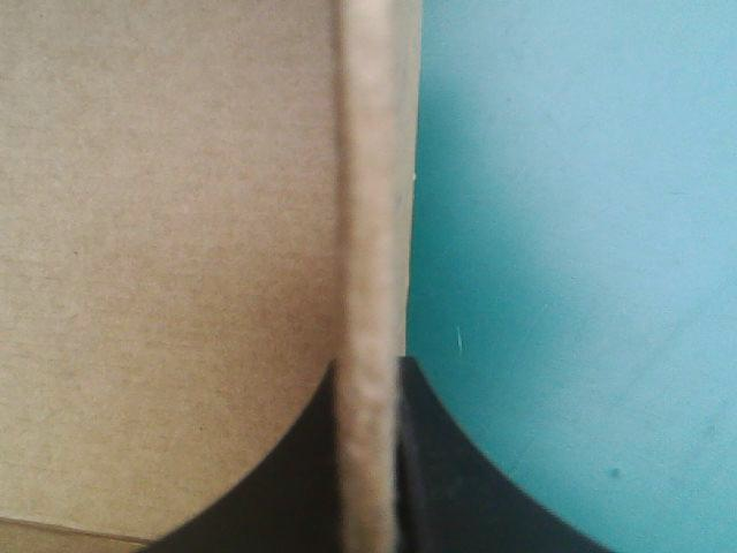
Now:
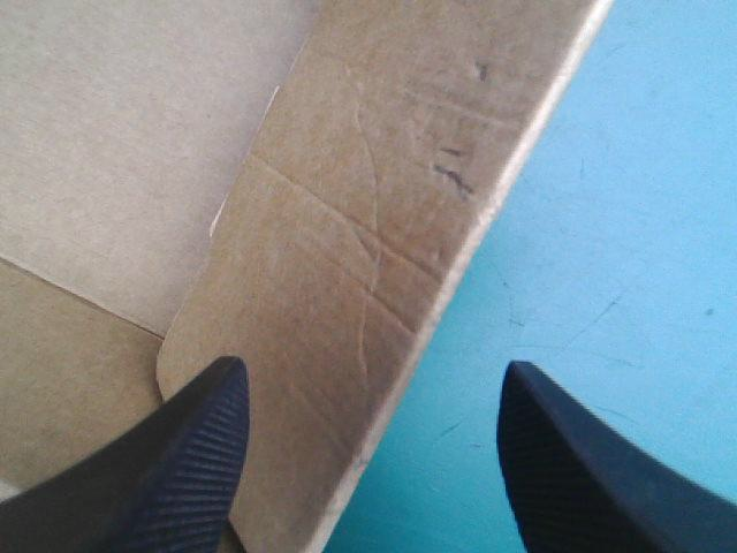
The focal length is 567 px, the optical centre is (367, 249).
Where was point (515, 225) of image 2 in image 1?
hidden
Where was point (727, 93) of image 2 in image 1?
[587, 260]
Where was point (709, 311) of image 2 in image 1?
[619, 477]
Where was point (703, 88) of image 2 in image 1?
[561, 257]
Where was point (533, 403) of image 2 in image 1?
on the gripper
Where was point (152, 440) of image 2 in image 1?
on the gripper
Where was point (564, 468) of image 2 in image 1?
on the gripper
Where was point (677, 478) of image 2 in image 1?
on the gripper
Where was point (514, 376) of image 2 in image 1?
on the gripper
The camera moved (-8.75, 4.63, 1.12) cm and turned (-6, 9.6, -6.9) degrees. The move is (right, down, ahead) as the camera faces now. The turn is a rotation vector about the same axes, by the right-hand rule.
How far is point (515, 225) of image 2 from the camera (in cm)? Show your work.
Match in image 1: hidden, so can't triangulate
Depth ≈ 22.5 cm
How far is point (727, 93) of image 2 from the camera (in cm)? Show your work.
Match in image 1: (587, 260)
Lens distortion: small
With the camera's turn undone = (587, 260) rotated by (6, -9.6, 6.9) degrees = (485, 221)
Disparity in x = 485 - 727 = -242 px
Pixels from centre = 485 - 367 = 118 px
Depth = (focal length × move right - pixels from centre × move ahead) / disparity = (567 × (-8.75) - 118 × 1.12) / (-242) = (-4961.25 - 132.16) / (-242) = -5093.41 / (-242) = 21.0 cm
